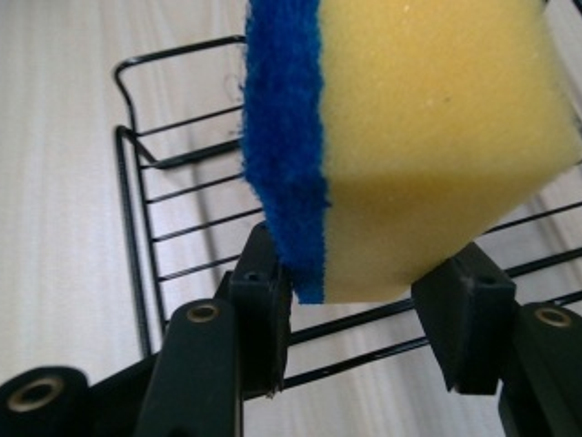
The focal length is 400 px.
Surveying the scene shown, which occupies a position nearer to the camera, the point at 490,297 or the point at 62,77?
the point at 490,297

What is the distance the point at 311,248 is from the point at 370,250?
0.010 meters

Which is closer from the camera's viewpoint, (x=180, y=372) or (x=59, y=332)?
(x=180, y=372)

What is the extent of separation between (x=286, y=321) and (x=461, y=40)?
6.2 cm

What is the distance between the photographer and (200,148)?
0.222m

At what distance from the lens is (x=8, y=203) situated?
22.5cm

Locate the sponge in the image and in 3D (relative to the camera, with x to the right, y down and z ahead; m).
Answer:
[421,137], at (0.013, -0.008, 0.039)

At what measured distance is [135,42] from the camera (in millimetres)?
255

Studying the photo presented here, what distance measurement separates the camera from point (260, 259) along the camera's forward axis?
0.269 feet

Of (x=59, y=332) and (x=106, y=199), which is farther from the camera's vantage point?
(x=106, y=199)

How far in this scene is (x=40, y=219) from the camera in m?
0.219

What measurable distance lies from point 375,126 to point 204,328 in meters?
0.045

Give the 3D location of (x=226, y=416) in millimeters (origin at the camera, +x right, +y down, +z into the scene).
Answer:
(-8, 24, 49)

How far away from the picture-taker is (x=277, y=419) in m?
0.172

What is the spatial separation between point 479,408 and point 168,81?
0.237 meters

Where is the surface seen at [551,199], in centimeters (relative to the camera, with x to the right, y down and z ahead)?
(13.1, -1.0, 18.9)

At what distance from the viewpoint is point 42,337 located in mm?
197

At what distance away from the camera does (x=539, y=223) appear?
18.6 cm
